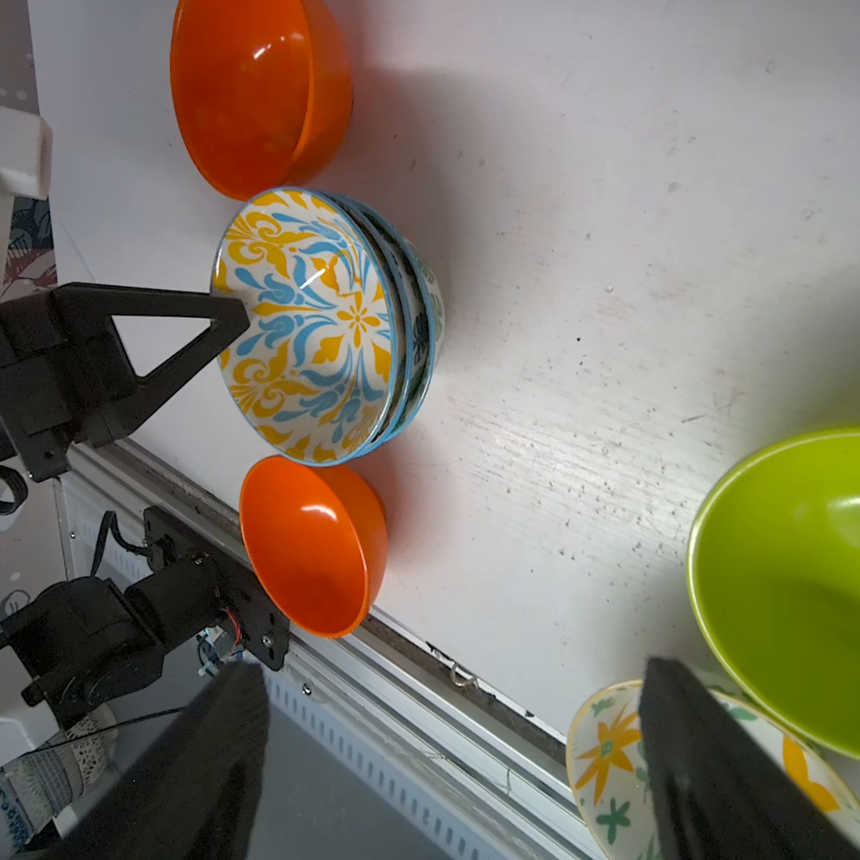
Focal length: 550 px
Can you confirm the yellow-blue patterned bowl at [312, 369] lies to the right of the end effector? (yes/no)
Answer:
no
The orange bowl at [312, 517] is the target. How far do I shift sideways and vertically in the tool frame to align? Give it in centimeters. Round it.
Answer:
left by 10, down by 16
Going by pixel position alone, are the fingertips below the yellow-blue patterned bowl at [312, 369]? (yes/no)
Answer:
yes
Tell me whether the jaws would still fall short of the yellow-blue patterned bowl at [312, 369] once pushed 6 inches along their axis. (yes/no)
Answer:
yes
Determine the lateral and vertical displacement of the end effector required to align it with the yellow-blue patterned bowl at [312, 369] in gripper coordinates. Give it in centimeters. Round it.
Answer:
left by 8, down by 4
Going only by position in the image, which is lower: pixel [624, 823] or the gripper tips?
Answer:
pixel [624, 823]
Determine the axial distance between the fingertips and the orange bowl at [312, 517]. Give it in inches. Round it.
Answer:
9
